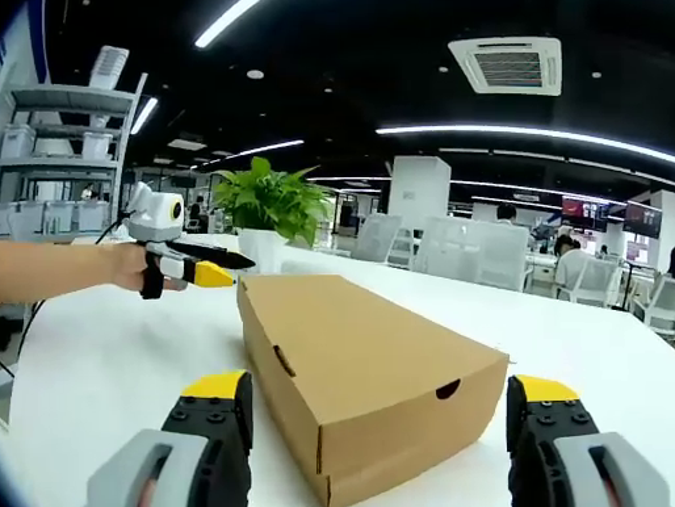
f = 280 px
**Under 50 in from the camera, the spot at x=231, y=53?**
no

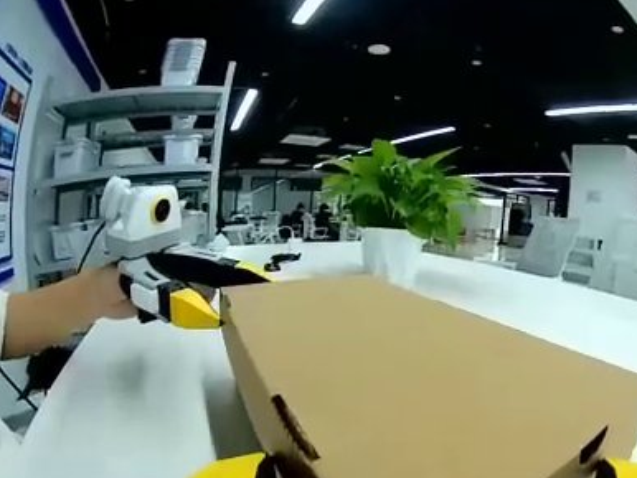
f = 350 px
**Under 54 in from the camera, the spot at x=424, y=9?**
no

